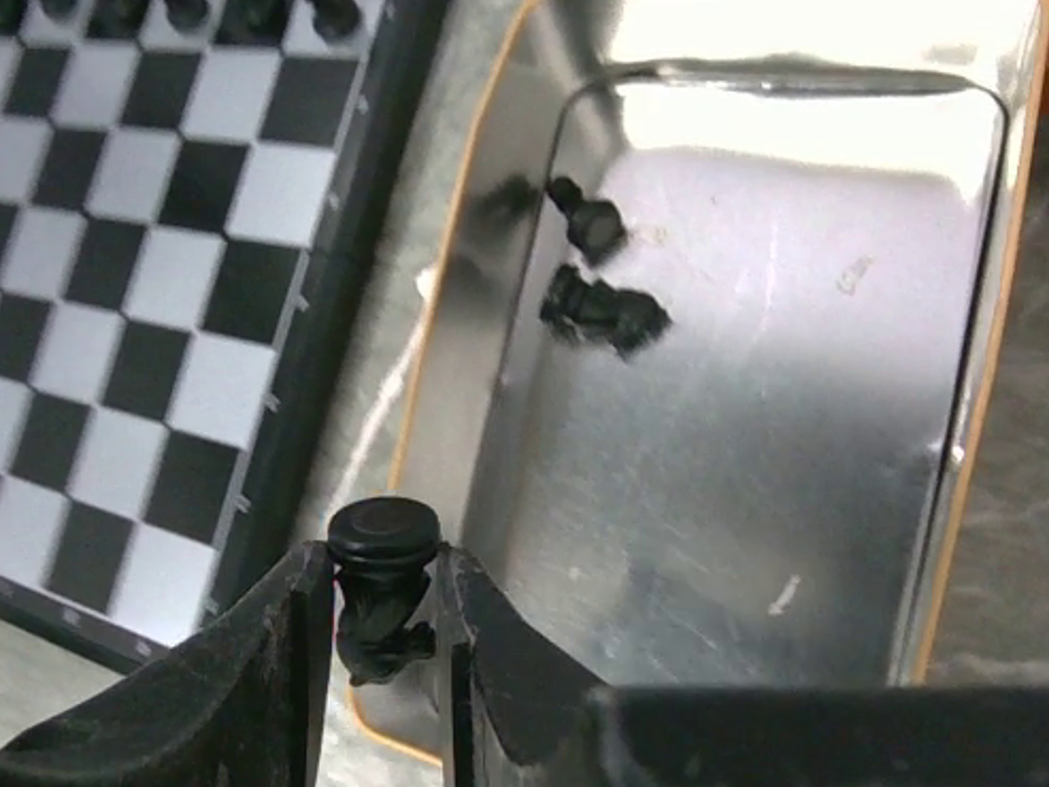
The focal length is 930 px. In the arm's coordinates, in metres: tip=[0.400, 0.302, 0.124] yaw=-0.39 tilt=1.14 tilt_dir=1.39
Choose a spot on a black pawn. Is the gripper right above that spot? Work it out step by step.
Black pawn: at (594, 222)
Going straight down, the gripper lands at: (385, 566)
Error right in the picture: about 0.012 m
Error up in the picture: about 0.101 m
Picture right, in the arm's axes = (cos(yaw), sin(yaw)) = (cos(-0.39), sin(-0.39)) = (0.925, -0.380)
Picture up, in the arm's axes = (-sin(yaw), cos(yaw)) = (0.380, 0.925)
Move = error right * picture right + error up * picture up = 0.012 * (0.925, -0.380) + 0.101 * (0.380, 0.925) = (0.049, 0.089) m
Goal = tip + move = (0.400, 0.302) + (0.049, 0.089) = (0.449, 0.391) m
Length of the move = sqrt(0.049^2 + 0.089^2) = 0.102 m
Lined up (within 0.02 m)? 0.102 >= 0.02, so no
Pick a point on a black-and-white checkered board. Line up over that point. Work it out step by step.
Black-and-white checkered board: at (88, 232)
Going straight down, the gripper lands at: (385, 566)
Error right in the picture: about -0.165 m
Error up in the picture: about 0.132 m
Picture right, in the arm's axes = (cos(yaw), sin(yaw)) = (cos(-0.39), sin(-0.39)) = (0.925, -0.380)
Picture up, in the arm's axes = (-sin(yaw), cos(yaw)) = (0.380, 0.925)
Move = error right * picture right + error up * picture up = -0.165 * (0.925, -0.380) + 0.132 * (0.380, 0.925) = (-0.102, 0.185) m
Goal = tip + move = (0.400, 0.302) + (-0.102, 0.185) = (0.298, 0.487) m
Length of the move = sqrt((-0.102)^2 + 0.185^2) = 0.211 m
Lined up to begin with (within 0.02 m)? 0.211 >= 0.02, so no
